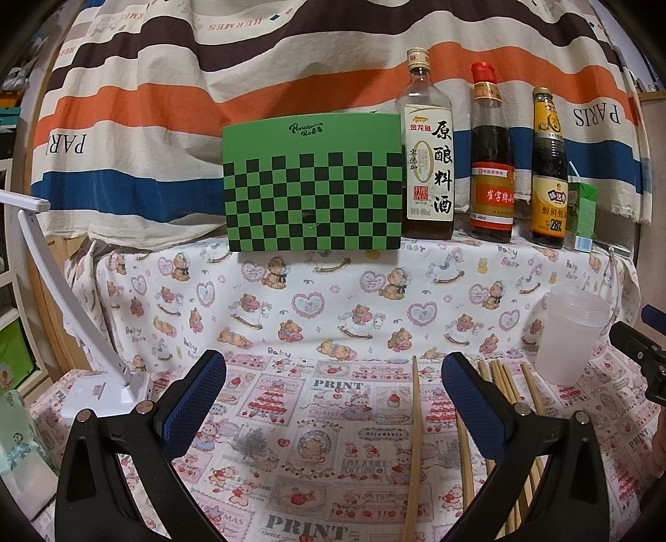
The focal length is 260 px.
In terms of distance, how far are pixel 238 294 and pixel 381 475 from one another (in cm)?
24.0

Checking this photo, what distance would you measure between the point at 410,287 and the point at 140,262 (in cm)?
36.1

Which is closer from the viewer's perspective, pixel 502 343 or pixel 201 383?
pixel 201 383

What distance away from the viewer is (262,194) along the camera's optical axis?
0.229 m

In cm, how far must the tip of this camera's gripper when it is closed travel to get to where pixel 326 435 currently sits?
12.2

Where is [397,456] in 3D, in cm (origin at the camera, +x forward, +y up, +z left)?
(16.7, -14.5, -5.4)

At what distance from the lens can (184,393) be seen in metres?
0.071

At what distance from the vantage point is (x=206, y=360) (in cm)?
9.2

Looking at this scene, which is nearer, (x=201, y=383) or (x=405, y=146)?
(x=201, y=383)

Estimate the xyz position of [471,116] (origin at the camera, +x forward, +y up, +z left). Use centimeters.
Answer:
(25.4, 21.6, -18.7)

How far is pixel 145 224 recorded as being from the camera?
10.73 inches

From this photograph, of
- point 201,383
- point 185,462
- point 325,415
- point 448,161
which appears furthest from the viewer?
point 448,161

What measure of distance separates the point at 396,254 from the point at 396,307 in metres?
0.062

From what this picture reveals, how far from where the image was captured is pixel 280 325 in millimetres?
297

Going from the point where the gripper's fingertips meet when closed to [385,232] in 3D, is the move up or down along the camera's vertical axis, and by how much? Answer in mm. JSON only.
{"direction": "up", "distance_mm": 78}

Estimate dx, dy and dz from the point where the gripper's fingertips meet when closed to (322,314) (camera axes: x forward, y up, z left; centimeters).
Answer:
(15.9, -0.7, 1.0)

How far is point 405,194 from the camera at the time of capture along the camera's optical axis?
0.918 feet

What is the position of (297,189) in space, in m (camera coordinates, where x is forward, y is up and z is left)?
(0.226, 0.082, 0.032)

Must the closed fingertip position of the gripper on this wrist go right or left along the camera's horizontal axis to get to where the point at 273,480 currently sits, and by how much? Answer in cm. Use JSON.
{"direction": "left", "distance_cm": 4.4}

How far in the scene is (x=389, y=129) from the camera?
20.1 centimetres

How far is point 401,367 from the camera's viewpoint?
0.948 feet

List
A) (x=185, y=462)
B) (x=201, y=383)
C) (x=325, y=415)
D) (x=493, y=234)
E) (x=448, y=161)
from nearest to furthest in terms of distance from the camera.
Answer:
(x=201, y=383) < (x=185, y=462) < (x=325, y=415) < (x=448, y=161) < (x=493, y=234)

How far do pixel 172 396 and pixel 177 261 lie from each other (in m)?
0.263

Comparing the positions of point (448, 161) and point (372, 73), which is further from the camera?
point (372, 73)

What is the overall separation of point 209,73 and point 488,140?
0.392 m

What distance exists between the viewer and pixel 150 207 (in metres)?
0.279

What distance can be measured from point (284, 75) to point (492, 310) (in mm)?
394
